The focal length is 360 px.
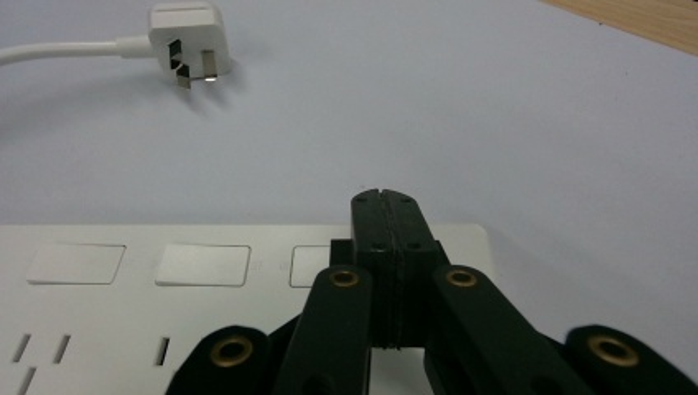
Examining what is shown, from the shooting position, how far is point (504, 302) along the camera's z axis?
64 mm

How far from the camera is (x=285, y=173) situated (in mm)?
163

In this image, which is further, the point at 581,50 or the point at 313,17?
the point at 313,17

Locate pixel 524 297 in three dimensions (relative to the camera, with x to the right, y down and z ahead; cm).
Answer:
(6.4, 3.6, 12.9)

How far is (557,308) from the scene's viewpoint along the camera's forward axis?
0.126 m

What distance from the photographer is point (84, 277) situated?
0.115 metres

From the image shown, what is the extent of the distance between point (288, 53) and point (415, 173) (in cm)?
10.9

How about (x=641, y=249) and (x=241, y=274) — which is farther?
(x=641, y=249)

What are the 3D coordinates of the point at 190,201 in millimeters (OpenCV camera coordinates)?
(-70, 1, 158)

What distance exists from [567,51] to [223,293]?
211 mm

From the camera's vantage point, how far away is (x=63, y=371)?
0.333 feet

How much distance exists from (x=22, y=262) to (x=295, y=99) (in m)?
0.129

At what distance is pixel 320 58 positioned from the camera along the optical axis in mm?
203

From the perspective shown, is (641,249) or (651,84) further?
(651,84)

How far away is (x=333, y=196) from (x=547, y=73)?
13.3 cm

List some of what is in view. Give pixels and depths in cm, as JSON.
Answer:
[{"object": "plug", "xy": [186, 27], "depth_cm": 17.0}]

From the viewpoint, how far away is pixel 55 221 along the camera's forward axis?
6.16 inches

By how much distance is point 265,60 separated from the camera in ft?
0.673
